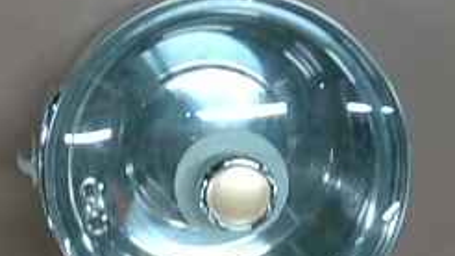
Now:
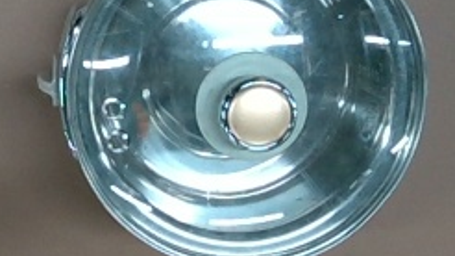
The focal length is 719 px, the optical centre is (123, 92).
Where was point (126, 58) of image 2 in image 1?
[108, 131]
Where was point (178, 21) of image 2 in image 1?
[159, 93]
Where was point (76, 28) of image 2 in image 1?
[54, 106]
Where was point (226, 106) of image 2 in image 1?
[204, 185]
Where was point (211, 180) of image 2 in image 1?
[197, 255]
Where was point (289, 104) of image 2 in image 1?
[268, 182]
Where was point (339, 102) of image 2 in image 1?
[324, 175]
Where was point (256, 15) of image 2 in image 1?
[238, 85]
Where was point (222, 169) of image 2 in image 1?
[208, 244]
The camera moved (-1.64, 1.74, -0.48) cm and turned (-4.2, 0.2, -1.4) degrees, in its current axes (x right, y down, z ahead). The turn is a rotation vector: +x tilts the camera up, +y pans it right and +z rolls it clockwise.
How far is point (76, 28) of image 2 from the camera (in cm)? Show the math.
Match in image 1: (54, 106)
Lens distortion: small
Corrected for the turn = (54, 106) rotated by (4.2, -0.2, 1.4) degrees = (52, 52)
Shift in x = 52 - 76 = -24 px
Pixels from centre = 52 - 123 = -71 px
Depth = (focal length * move right - pixels from centre * move ahead) / shift = (719 * (-1.64) - (-71) * (-0.48)) / (-24) = (-1179.16 - 34.08) / (-24) = -1213.24 / (-24) = 50.6 cm
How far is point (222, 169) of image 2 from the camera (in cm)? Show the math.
Match in image 1: (208, 244)
Lens distortion: small
Corrected for the turn = (208, 244) rotated by (4.2, -0.2, 1.4) degrees = (201, 192)
Shift in y = 192 - 169 = 23 px
Pixels from centre = 192 - 92 = 100 px
Depth = (focal length * move down - pixels from centre * move ahead) / shift = (719 * 1.74 - 100 * (-0.48)) / 23 = (1251.06 - (-48)) / 23 = 1299.06 / 23 = 56.5 cm
